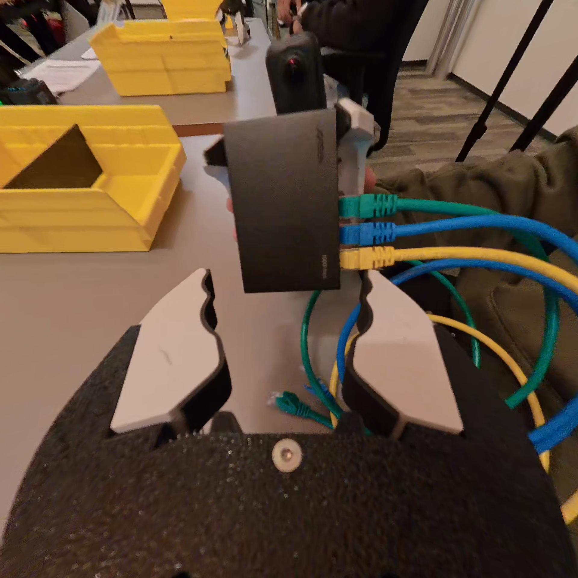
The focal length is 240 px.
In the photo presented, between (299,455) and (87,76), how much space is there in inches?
42.40

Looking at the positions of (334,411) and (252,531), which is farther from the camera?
(334,411)

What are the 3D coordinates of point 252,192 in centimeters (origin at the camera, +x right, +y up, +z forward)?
(-1.8, 4.8, 12.0)

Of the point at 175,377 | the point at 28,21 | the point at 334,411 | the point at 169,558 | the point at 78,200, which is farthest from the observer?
the point at 28,21

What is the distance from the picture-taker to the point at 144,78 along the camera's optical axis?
22.91 inches

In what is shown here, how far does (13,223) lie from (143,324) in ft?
1.099

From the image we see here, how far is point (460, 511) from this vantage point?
0.042 metres

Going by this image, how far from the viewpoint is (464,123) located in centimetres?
223.2

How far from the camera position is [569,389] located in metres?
0.184

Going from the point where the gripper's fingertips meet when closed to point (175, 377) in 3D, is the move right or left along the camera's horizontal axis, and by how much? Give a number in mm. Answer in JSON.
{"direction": "left", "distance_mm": 32}

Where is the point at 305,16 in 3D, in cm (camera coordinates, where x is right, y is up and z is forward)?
(5.3, 86.5, 77.0)

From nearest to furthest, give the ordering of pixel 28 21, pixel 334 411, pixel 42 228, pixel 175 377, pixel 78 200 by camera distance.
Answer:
pixel 175 377 < pixel 334 411 < pixel 78 200 < pixel 42 228 < pixel 28 21

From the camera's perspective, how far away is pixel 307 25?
77.7cm

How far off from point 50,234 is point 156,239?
0.372 ft

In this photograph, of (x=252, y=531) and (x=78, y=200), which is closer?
(x=252, y=531)

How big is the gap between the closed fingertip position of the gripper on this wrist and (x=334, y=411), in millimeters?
128

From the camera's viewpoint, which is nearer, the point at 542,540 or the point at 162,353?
the point at 542,540

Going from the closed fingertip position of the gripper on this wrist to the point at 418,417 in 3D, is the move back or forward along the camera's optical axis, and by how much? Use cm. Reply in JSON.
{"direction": "back", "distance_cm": 8.4}

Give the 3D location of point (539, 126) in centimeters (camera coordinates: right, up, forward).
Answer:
(52.2, 33.9, 50.6)

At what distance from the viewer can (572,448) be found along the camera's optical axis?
0.180m

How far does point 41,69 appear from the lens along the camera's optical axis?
28.76 inches

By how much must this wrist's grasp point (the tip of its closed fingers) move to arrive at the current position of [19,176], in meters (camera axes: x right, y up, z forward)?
(-0.318, 0.122, 0.143)

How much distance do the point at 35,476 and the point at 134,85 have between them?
0.828 meters

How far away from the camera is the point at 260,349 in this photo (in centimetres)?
25.5

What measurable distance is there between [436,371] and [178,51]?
79.6 centimetres

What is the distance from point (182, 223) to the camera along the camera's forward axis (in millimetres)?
366

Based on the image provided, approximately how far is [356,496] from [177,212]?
0.414m
